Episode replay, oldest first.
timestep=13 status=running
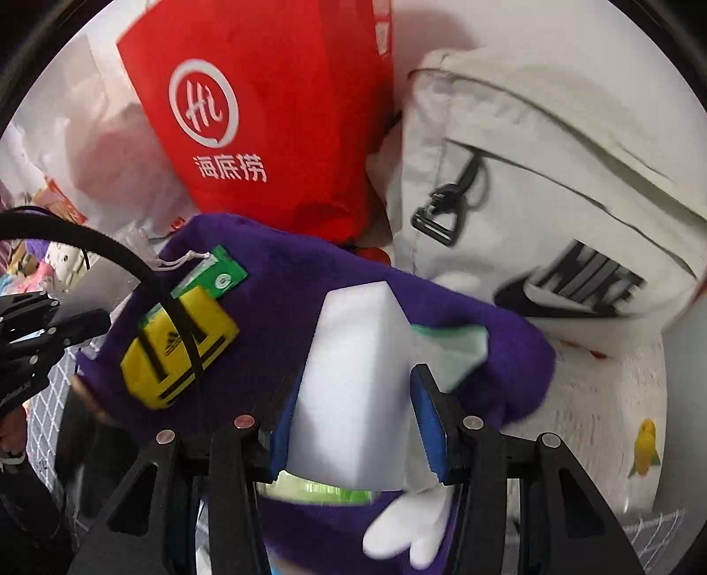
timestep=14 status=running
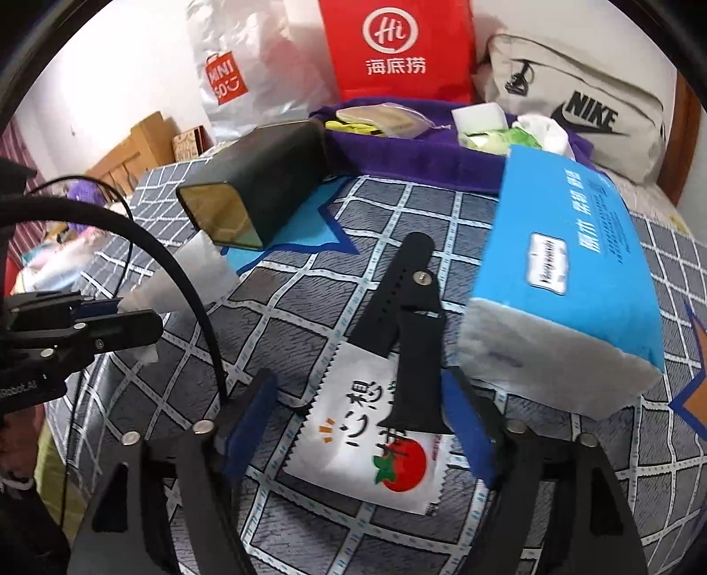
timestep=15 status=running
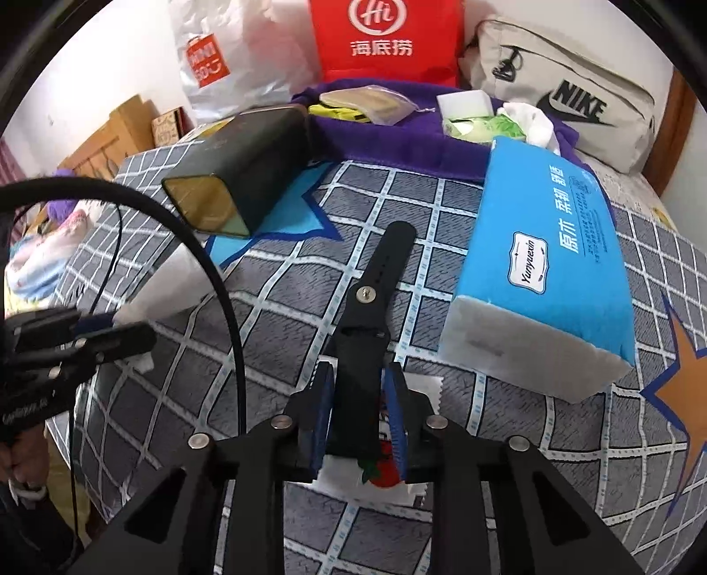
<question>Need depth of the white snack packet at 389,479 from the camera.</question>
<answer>10.1 cm</answer>
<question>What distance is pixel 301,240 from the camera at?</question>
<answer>18.2 cm</answer>
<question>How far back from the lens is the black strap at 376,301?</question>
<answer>14.5 cm</answer>
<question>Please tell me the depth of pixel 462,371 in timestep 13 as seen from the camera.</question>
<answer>16.3 cm</answer>
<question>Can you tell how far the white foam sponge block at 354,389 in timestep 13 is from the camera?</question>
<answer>8.9 cm</answer>
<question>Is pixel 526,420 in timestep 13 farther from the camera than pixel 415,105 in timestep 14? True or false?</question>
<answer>false</answer>
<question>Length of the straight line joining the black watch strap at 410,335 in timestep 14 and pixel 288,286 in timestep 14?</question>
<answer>7.8 cm</answer>
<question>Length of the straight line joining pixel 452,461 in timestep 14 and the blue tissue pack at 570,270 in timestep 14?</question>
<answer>8.5 cm</answer>
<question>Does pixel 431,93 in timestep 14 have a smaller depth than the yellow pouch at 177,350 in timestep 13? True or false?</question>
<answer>false</answer>
